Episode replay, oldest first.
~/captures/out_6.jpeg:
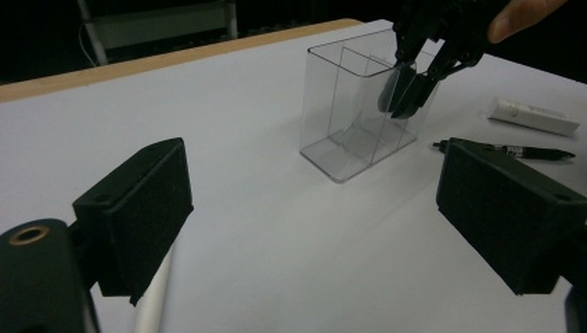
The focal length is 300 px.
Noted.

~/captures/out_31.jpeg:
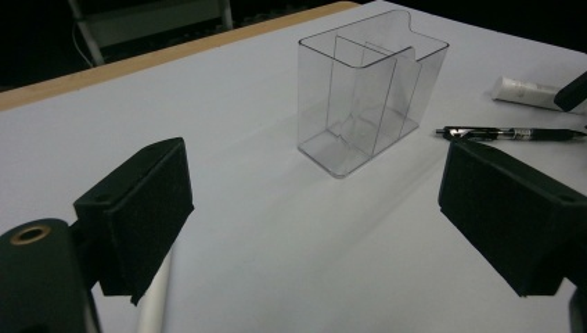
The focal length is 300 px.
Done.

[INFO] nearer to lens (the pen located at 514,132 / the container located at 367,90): container
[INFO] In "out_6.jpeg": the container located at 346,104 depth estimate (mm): 225
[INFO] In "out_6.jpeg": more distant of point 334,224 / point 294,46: point 294,46
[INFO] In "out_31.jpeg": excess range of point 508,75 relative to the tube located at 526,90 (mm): 65
